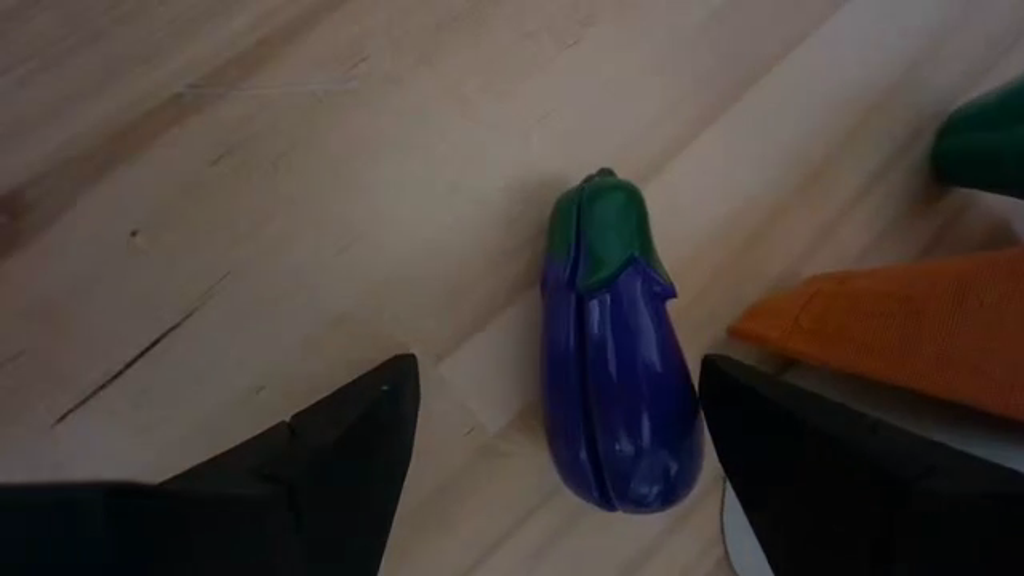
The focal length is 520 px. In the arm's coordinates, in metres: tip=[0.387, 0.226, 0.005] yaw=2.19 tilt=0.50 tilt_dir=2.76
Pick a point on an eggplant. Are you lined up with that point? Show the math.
Eggplant: pixel (616, 352)
Going straight down, the gripper lands at: (563, 383)
Error right in the image ~ 0.001 m
Error up in the image ~ 0.009 m
Image right, in the arm's axes = (cos(yaw), sin(yaw)) = (cos(2.19), sin(2.19)) = (-0.580, 0.814)
Image up, in the arm's axes = (-sin(yaw), cos(yaw)) = (-0.814, -0.580)
Move = error right * image right + error up * image up = 0.001 * (-0.580, 0.814) + 0.009 * (-0.814, -0.580) = (-0.008, -0.004) m
New position = tip + move = (0.387, 0.226) + (-0.008, -0.004) = (0.379, 0.222) m
Distance to move = sqrt((-0.008)**2 + (-0.004)**2) = 0.009 m
Lined up (within 0.02 m)? 0.009 < 0.02, so yes
